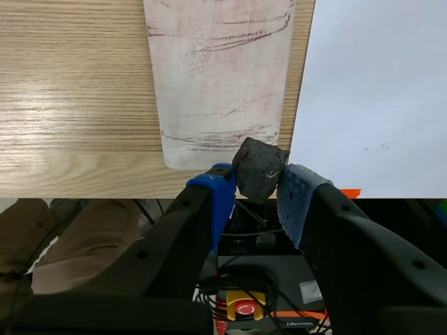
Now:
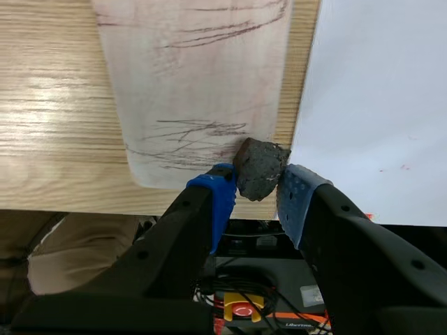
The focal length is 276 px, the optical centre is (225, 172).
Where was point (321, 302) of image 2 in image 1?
[320, 298]
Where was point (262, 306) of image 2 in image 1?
[264, 303]
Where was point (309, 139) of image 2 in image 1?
[308, 124]
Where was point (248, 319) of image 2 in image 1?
[251, 317]
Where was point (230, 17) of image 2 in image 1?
[249, 28]
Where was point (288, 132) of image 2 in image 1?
[290, 118]
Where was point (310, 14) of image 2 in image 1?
[305, 25]
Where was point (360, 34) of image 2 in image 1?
[344, 39]
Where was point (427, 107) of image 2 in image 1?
[398, 95]
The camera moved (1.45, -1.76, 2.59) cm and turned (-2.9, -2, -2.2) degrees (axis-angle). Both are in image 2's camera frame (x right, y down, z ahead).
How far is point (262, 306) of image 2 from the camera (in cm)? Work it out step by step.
Same point in image 1: (264, 303)
Lens distortion: small
With the camera's turn undone = (264, 303) rotated by (2.9, 2, 2.2) degrees = (268, 288)
Shift in y = 288 - 306 = -18 px
Pixels from centre = 288 - 172 = 116 px
Depth = (focal length × move down - pixels from centre × move ahead) / shift = (276 × (-1.76) - 116 × 2.59) / (-18) = (-485.76 - 300.44) / (-18) = -786.2 / (-18) = 43.7 cm
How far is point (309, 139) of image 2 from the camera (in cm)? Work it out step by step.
Same point in image 1: (308, 124)
Lens distortion: small
With the camera's turn undone = (308, 124) rotated by (2.9, 2, 2.2) degrees = (322, 112)
Shift in y = 112 - 139 = -27 px
Pixels from centre = 112 - 172 = -60 px
Depth = (focal length × move down - pixels from centre × move ahead) / shift = (276 × (-1.76) - (-60) × 2.59) / (-27) = (-485.76 - (-155.4)) / (-27) = -330.36 / (-27) = 12.2 cm
